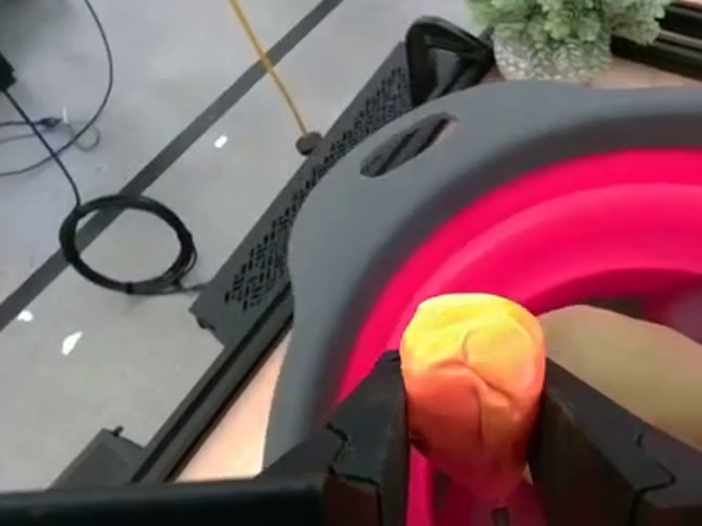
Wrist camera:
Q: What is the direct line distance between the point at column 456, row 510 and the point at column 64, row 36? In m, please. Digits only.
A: 2.587
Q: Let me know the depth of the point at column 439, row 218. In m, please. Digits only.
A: 0.144
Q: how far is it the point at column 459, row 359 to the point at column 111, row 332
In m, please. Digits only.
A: 1.543
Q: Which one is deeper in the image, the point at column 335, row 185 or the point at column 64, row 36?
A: point at column 64, row 36
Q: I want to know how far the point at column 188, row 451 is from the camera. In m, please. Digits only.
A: 0.342
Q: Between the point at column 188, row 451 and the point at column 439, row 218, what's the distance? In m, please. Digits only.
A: 0.266
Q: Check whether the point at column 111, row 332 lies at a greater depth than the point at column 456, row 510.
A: yes
